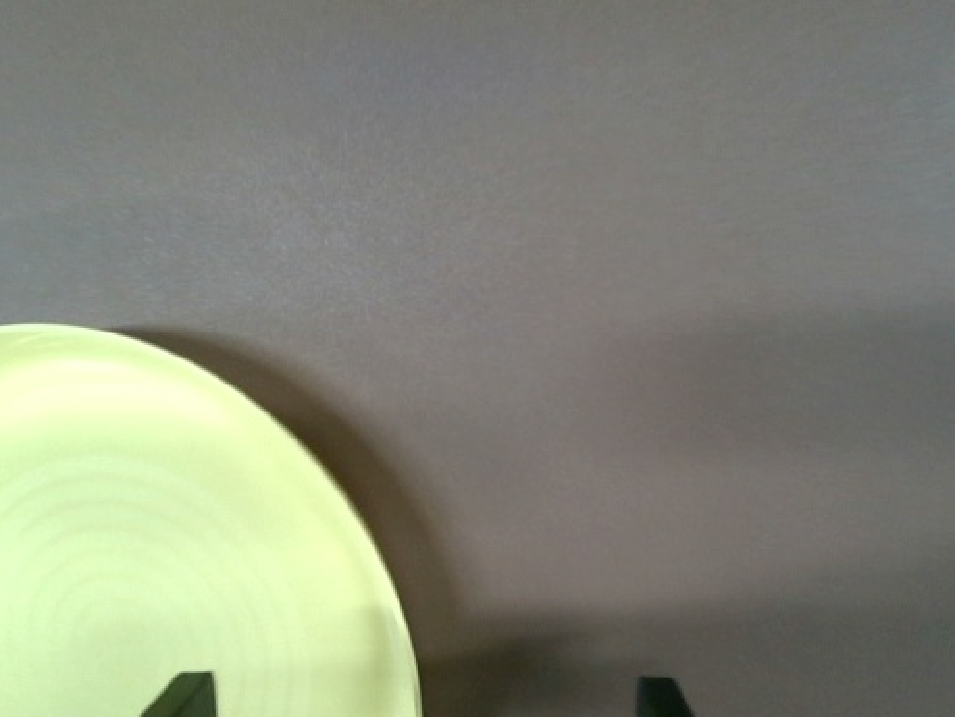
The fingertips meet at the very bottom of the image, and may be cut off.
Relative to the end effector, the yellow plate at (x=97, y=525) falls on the left.
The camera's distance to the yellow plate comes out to 196 mm.
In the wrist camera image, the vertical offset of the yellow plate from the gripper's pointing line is 30 mm up.
